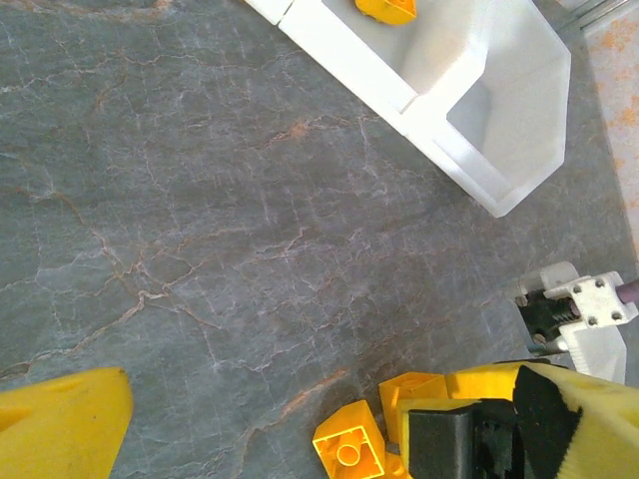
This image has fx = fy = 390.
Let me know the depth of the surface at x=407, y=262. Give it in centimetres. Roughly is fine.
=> It's roughly 31 centimetres from the lens.
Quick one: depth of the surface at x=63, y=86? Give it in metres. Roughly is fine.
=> 0.20 metres or so.
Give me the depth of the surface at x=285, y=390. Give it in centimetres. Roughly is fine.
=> It's 23 centimetres away.
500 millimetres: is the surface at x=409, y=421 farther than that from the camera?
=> no
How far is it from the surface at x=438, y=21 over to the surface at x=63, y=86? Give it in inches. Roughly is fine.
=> About 12 inches, straight-line.
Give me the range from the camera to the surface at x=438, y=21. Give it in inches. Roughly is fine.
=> Maybe 13 inches.
